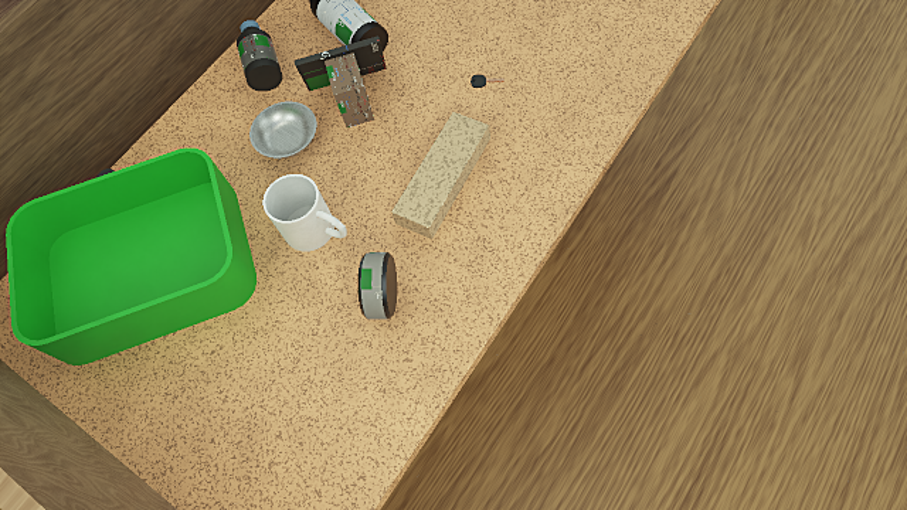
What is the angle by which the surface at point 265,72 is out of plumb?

Around 2°.

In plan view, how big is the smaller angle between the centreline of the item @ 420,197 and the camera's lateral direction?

Around 63°.

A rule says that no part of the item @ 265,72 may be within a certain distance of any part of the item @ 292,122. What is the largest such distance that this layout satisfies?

Around 55 mm.

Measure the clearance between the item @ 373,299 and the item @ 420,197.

Around 59 mm.

